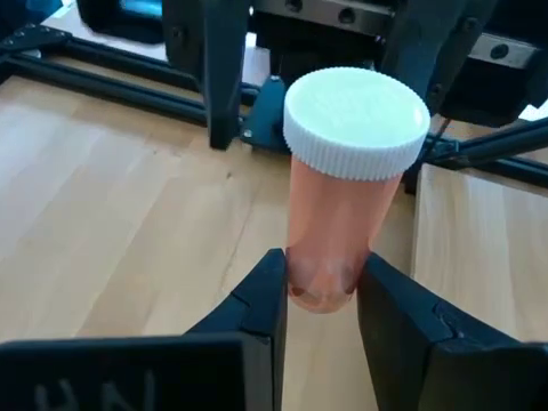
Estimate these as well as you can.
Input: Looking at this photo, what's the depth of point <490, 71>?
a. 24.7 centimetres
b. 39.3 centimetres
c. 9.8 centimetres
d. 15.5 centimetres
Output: d
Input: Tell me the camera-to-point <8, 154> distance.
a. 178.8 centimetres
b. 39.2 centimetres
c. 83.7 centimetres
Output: b
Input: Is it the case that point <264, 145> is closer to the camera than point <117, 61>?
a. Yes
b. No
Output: a
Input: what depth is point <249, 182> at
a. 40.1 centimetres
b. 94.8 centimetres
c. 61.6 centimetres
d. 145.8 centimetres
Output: a
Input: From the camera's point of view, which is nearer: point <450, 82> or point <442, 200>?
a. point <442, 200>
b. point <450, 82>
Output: b
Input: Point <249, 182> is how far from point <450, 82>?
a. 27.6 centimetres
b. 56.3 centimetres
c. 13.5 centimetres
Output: a
